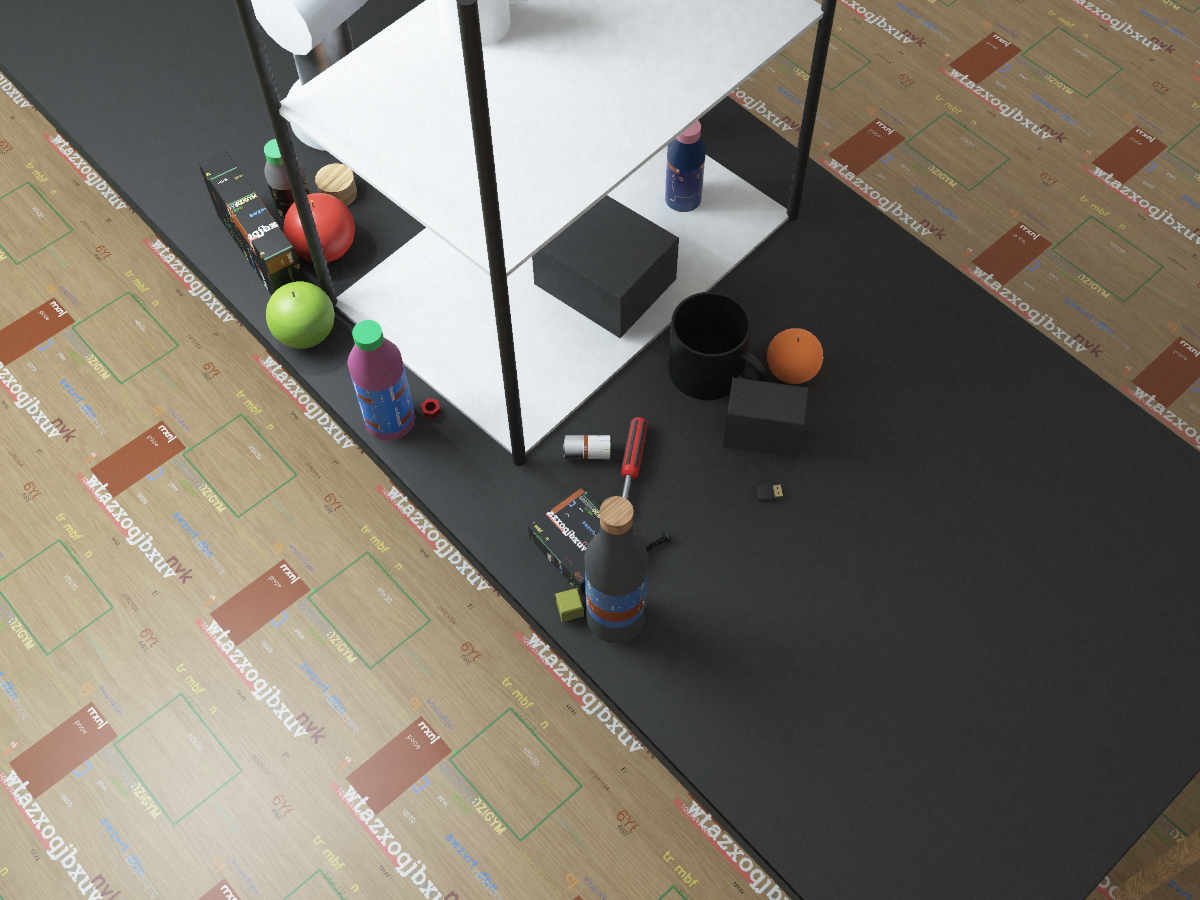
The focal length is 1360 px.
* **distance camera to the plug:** 147 cm
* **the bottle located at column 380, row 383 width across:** 6 cm
